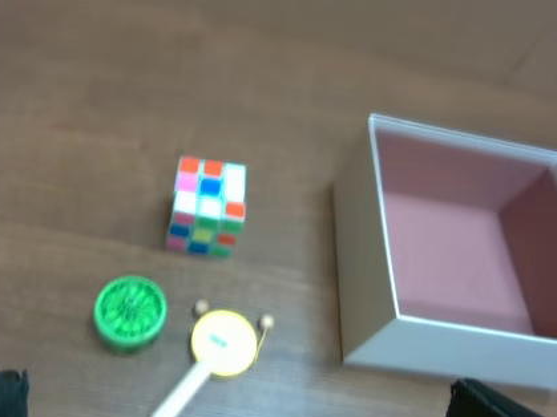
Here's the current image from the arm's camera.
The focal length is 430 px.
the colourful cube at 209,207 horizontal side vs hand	left
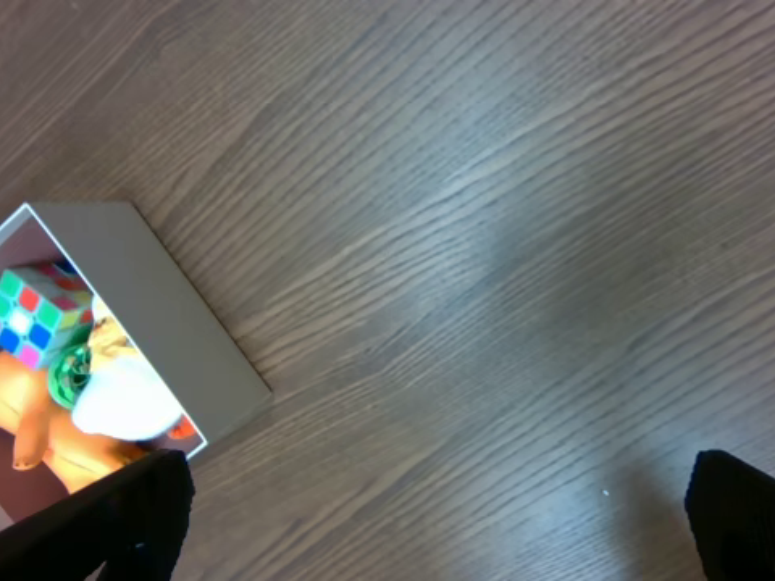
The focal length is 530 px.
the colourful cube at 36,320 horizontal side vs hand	left
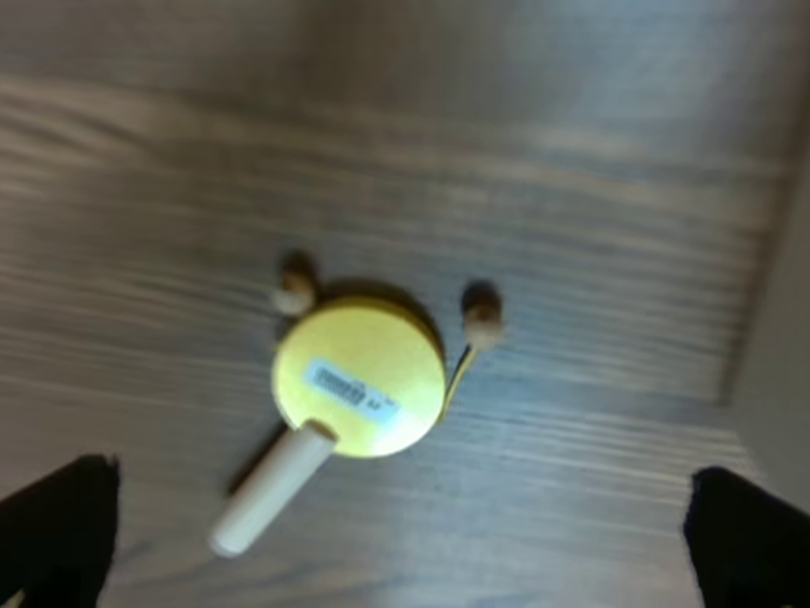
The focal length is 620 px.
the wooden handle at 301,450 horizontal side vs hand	left
